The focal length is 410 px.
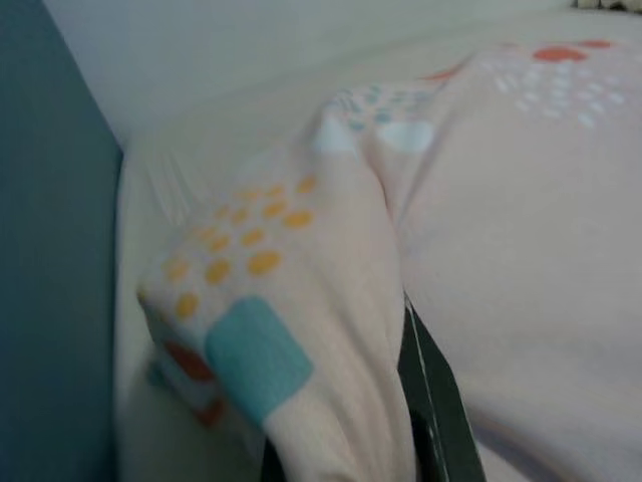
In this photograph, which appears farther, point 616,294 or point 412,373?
point 616,294

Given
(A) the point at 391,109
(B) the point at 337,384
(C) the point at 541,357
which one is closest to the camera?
(B) the point at 337,384

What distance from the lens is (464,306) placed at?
102 millimetres

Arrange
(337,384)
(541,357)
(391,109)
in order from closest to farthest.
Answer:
(337,384) → (541,357) → (391,109)

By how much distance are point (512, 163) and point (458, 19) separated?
37.41 inches

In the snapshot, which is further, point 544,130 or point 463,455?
point 544,130

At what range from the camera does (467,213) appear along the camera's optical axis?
121mm

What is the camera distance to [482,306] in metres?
0.102

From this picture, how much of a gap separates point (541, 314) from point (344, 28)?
902 millimetres

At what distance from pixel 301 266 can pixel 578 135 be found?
0.121 metres

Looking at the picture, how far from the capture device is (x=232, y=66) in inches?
34.14

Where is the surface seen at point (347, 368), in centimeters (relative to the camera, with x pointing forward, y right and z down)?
(6.5, 0.4, 2.0)

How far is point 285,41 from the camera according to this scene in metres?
0.862

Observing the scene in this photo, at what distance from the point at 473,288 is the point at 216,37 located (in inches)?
34.54

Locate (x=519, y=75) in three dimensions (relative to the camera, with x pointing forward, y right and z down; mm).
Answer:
(152, 73, -61)

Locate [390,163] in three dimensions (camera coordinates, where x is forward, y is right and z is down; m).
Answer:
(0.122, 0.020, -0.023)

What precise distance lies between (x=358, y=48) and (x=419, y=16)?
0.494 feet

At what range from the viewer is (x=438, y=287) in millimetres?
105

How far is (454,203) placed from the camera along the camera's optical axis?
123 millimetres

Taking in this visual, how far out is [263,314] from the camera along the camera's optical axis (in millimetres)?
71

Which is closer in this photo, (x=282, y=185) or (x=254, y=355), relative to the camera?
(x=254, y=355)

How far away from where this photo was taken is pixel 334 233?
86mm
